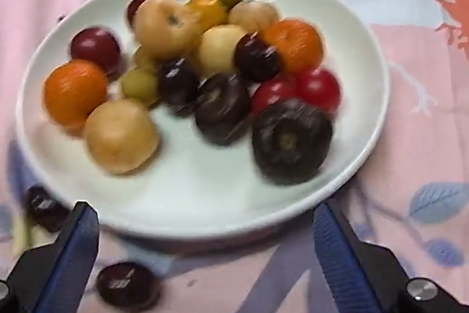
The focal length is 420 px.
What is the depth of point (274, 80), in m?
0.258
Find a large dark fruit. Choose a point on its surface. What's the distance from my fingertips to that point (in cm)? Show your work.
Where the fingertips would meet: pixel (212, 218), depth ~ 12.9 cm
Large dark fruit: pixel (290, 133), depth ~ 22.2 cm
Forward = object depth - fingertip depth = 22.2 - 12.9 = 9.3 cm
Right of the fingertips ~ 4.3 cm
Down from the fingertips ~ -2.1 cm
Total distance = sqrt(forward**2 + right**2 + down**2) = sqrt(9.3**2 + 4.3**2 + (-2.1)**2) = 10.5 cm
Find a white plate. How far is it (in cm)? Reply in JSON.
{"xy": [201, 191], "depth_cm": 24.0}
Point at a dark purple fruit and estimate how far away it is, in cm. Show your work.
Pixel: (257, 60)
Edge pixels: (237, 44), (276, 76)
Size in the image = sqrt((276 - 237)**2 + (76 - 44)**2) = 50 px
True size ~ 3.2 cm
Depth = focal length * true size / size in the image = 420 * 3.2 / 50 = 26.9 cm
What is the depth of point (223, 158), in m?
0.255
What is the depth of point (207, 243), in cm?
22.3
